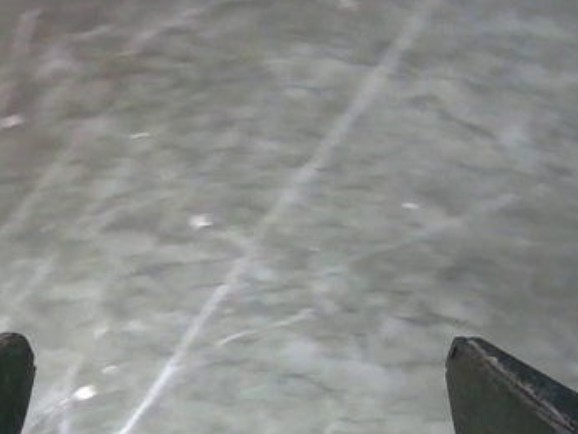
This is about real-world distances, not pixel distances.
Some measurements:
The point at x=395, y=66 and the point at x=2, y=148 sit about 7.8 inches from each other.
From where the picture was taken, the point at x=9, y=276 is about 13.5 inches away.
The point at x=395, y=66 sits 14.1 inches from the camera.
The depth of the point at x=54, y=414 is 12.8 inches.
The camera is separated from the point at x=2, y=148 by 14.3 inches.
The point at x=284, y=254 is at a depth of 13.2 inches.
Seen from the camera, of the point at x=308, y=21 and the point at x=511, y=365 the further one is the point at x=308, y=21.
